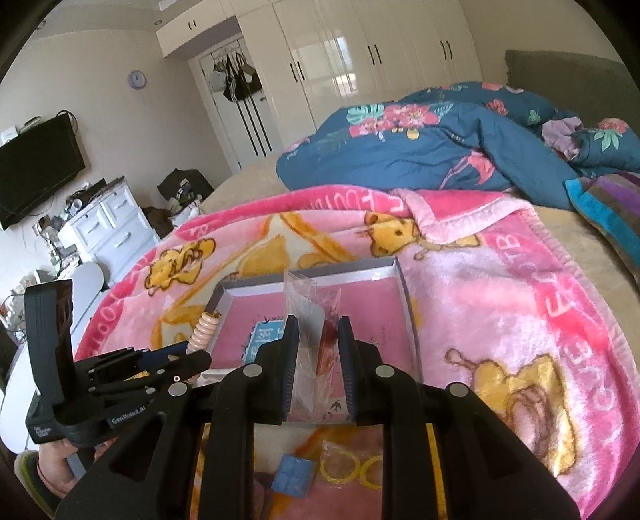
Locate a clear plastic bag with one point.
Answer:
[305, 300]

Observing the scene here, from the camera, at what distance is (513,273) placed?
0.272 m

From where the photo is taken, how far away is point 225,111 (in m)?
2.690

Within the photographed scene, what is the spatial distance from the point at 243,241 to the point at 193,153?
254.0 centimetres

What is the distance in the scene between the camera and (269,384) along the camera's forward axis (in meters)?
0.073

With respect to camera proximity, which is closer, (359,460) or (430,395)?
(430,395)

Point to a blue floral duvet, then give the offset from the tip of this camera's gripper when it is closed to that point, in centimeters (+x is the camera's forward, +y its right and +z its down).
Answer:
(420,147), offset (32.6, 22.0, -28.5)

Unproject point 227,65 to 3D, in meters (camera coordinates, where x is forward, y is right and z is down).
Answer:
(2.240, -1.176, -2.545)

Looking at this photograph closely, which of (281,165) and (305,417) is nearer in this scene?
(305,417)

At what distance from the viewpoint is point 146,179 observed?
1740 mm

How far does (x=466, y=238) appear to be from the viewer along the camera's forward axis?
376 millimetres

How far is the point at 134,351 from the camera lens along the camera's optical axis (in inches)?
6.78

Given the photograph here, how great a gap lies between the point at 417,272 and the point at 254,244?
1.224 feet

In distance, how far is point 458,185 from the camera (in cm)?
49.8

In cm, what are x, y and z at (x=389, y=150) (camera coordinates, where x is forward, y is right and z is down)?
(47.0, 15.3, -24.0)

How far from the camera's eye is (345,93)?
6.724ft

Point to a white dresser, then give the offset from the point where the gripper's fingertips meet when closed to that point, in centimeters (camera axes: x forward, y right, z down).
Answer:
(107, 232), offset (92.7, -125.7, -22.0)

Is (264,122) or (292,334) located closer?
(292,334)

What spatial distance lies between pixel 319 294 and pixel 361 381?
69 millimetres
